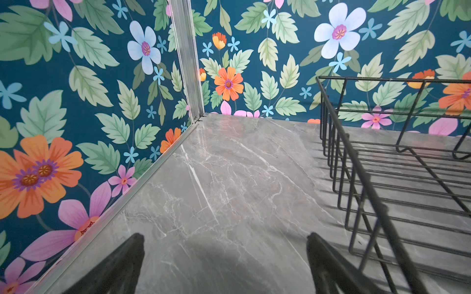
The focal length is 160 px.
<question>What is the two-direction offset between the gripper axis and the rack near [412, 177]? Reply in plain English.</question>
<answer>To line the gripper up with the rack near [412, 177] in its own frame, it should move 29.6 centimetres to the right and 6.4 centimetres down.</answer>
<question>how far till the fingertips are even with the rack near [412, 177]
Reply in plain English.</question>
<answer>For the fingertips to be even with the rack near [412, 177], the arm must advance 14.7 centimetres.</answer>
